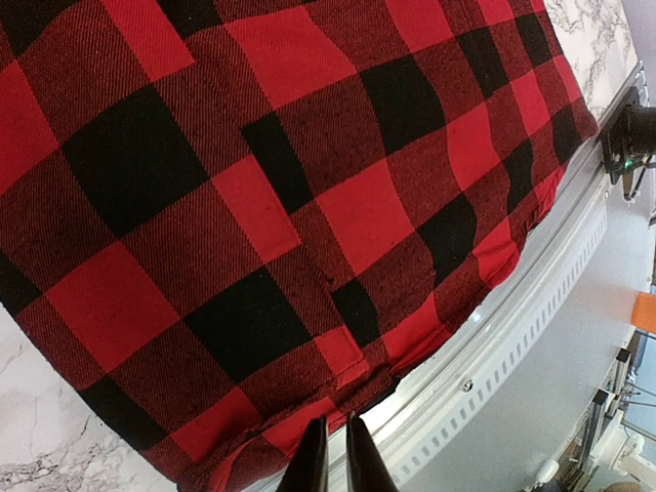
The z-distance from the camera to the spot at <218, 382> is 132 mm.
The camera depth at the spot at <302, 394> is 143 mm.
Measured from the camera, the spot at <558, 415> is 381 mm away.
Looking through the camera, the spot at <281, 301> is about 134 mm away.
